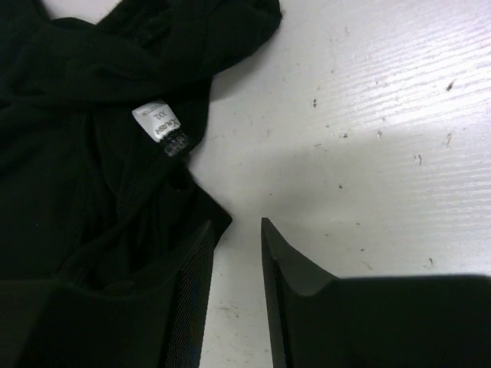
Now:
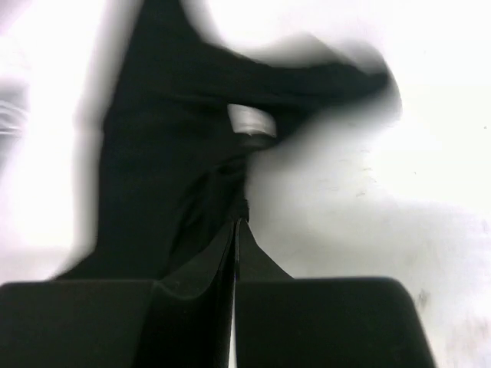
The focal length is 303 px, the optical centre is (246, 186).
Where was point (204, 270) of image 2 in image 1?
on the gripper
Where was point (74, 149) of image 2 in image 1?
out of view
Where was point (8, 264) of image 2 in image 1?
out of view
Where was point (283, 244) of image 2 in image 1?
[252, 336]
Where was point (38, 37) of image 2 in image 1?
out of view
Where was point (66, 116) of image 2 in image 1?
out of view
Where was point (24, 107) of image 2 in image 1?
out of view
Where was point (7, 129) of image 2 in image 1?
out of view
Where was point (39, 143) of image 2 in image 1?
out of view
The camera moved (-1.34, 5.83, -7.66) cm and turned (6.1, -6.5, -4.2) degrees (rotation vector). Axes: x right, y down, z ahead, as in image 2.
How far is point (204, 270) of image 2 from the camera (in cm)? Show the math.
Match in image 1: it moves with the camera, so can't triangulate
Estimated depth ≈ 8.6 cm
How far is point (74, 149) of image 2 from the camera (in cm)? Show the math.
Match in image 1: out of view, so can't triangulate
Estimated depth ≈ 38.3 cm
